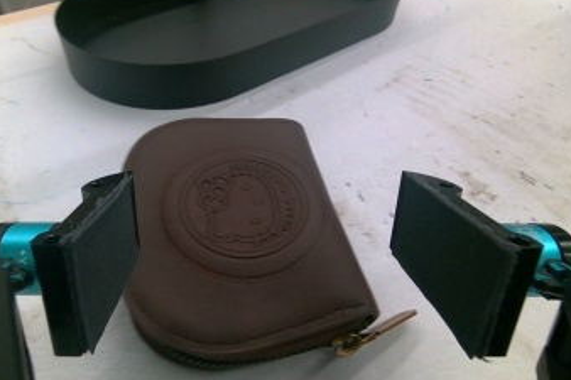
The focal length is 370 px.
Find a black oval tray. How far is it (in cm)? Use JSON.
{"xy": [171, 48], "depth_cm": 27.4}
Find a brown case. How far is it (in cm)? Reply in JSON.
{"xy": [249, 289], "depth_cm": 11.8}
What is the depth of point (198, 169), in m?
0.150
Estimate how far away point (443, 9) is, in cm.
33.4
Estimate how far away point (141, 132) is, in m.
0.209
